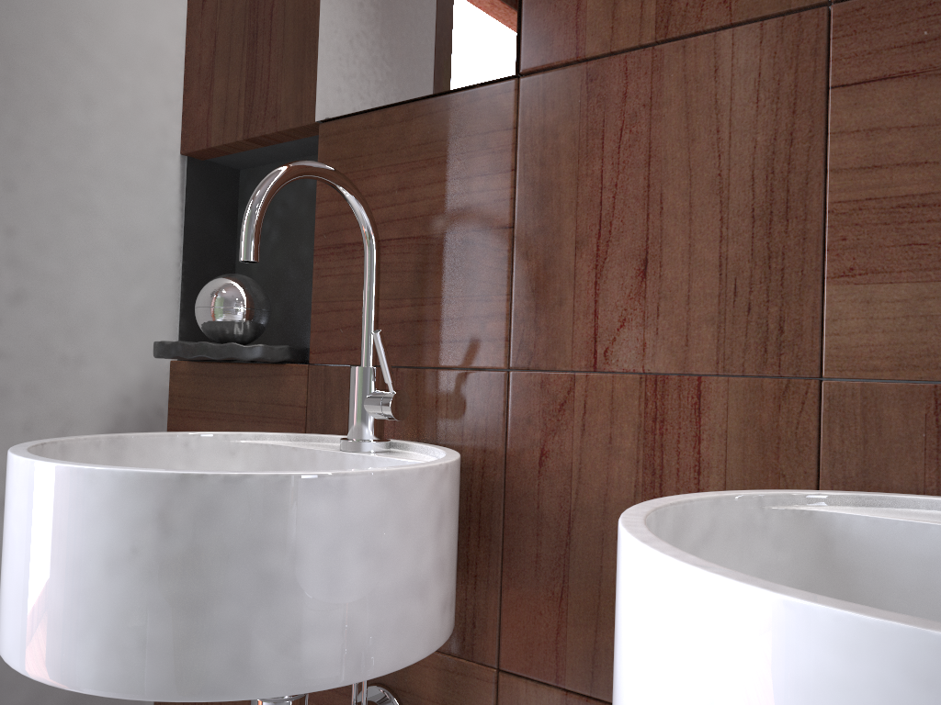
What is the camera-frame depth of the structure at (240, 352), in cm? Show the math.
Opposite edges: (153, 349), (309, 354)
Real size across the view: about 22.1 cm
Apparent size = sqrt((309 - 153)^2 + (354 - 349)^2) = 156 px
Focal length: about 810 px
Distance = focal length * real size / apparent size = 810 * 22.1 / 156 = 114.8 cm
